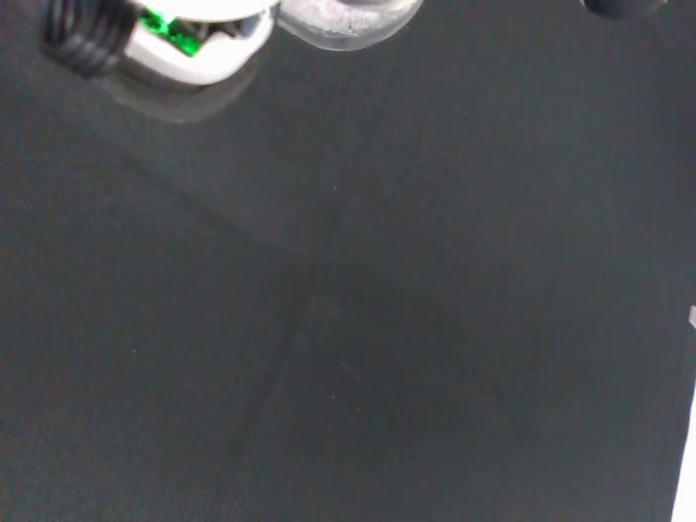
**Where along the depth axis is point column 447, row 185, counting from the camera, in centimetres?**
45.6 cm

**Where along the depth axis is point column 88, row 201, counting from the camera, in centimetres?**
29.8 cm

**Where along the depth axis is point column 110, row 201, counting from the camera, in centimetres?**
30.5 cm

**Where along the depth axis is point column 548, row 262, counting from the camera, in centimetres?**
53.1 cm

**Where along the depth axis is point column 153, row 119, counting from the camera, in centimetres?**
31.9 cm

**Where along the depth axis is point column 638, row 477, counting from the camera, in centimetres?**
61.0 cm

